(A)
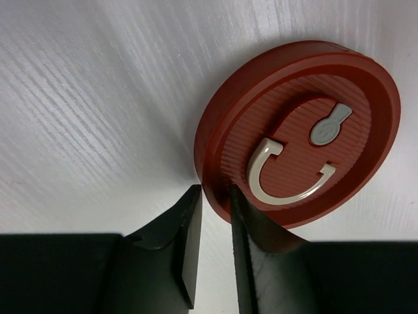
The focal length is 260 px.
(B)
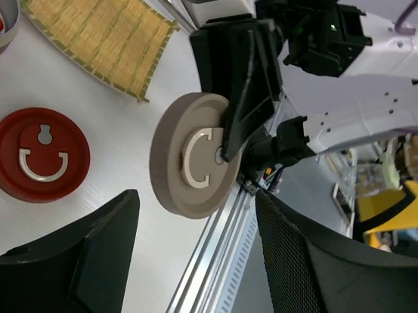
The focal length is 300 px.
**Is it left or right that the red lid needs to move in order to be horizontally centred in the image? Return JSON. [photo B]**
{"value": "right"}

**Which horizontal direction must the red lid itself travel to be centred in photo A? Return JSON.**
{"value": "left"}

